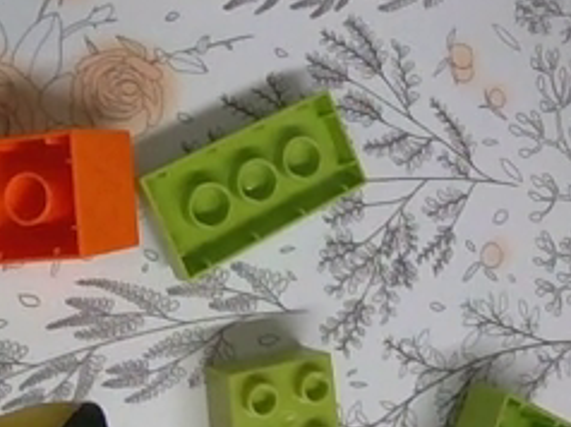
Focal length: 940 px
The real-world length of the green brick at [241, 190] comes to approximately 6.2 centimetres.
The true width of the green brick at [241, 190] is 3.1 centimetres.
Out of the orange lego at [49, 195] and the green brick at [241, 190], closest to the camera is the orange lego.
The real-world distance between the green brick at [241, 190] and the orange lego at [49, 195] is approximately 5.6 centimetres.
